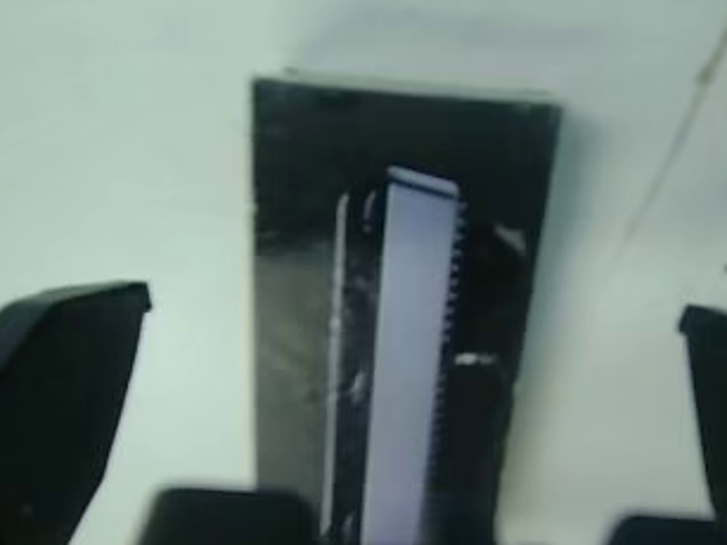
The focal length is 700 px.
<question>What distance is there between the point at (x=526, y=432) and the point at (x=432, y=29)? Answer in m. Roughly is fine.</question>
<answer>The vector from the point at (x=526, y=432) to the point at (x=432, y=29) has a length of 0.09 m.</answer>
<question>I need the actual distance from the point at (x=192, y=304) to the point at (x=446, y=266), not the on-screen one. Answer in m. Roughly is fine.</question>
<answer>Going straight from the point at (x=192, y=304) to the point at (x=446, y=266) covers 0.07 m.</answer>
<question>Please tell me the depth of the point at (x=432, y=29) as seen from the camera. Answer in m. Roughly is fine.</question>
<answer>From the viewpoint of this photo, the point at (x=432, y=29) is 0.14 m away.</answer>
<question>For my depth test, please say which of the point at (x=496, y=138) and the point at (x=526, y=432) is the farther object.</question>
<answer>Ranking the point at (x=496, y=138) and the point at (x=526, y=432) by depth, the farther comes out as the point at (x=526, y=432).</answer>
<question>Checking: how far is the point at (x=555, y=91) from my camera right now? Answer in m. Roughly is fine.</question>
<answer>The z-distance from the camera to the point at (x=555, y=91) is 0.14 m.</answer>
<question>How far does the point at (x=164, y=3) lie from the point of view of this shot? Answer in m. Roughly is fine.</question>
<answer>The depth of the point at (x=164, y=3) is 0.15 m.</answer>
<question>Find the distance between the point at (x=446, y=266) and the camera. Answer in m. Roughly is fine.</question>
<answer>The range from the camera to the point at (x=446, y=266) is 0.13 m.</answer>
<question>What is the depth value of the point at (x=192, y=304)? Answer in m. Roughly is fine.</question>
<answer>The point at (x=192, y=304) appears at a camera distance of 0.16 m.</answer>
